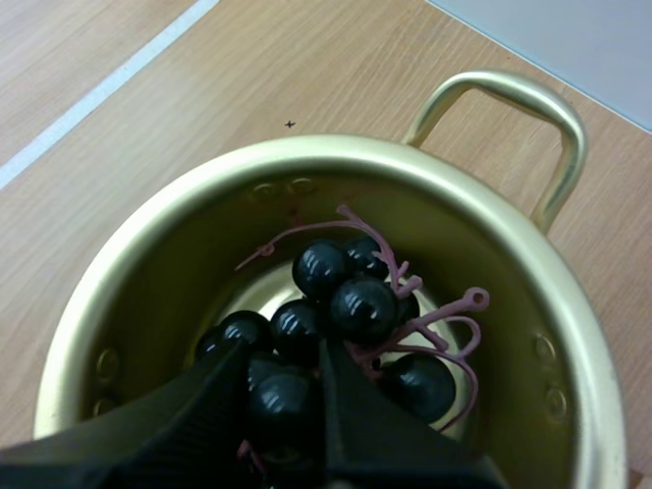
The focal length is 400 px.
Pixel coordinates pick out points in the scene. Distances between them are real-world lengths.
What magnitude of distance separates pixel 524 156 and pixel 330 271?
0.14 metres

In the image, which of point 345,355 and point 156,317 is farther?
point 156,317

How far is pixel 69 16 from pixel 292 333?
0.888ft

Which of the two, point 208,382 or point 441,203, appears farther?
point 441,203

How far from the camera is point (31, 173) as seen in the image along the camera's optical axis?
0.725ft

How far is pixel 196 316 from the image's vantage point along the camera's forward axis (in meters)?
0.17

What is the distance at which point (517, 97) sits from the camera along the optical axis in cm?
11.3

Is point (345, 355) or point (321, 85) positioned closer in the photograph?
point (345, 355)

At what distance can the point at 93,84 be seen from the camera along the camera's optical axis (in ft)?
0.78

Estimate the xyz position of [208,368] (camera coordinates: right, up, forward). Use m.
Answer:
(-0.029, -0.029, 0.096)

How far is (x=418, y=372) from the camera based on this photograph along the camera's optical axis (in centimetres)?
11.9

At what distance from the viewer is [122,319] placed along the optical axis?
13.0 centimetres

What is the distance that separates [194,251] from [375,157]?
2.92 inches

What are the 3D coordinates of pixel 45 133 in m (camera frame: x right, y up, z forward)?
(-0.165, 0.067, 0.228)

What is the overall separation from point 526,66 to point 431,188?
14.8cm

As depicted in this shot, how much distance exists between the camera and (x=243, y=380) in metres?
0.11

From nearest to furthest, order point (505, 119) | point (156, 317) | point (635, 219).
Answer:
point (156, 317), point (635, 219), point (505, 119)

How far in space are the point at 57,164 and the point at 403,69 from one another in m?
0.20

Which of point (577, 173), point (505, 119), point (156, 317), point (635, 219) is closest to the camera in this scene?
point (577, 173)

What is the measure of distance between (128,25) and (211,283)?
0.19 m

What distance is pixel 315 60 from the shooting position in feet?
0.75

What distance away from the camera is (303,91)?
0.22m

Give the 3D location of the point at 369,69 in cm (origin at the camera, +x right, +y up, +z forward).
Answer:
(2.3, 10.2, 22.5)
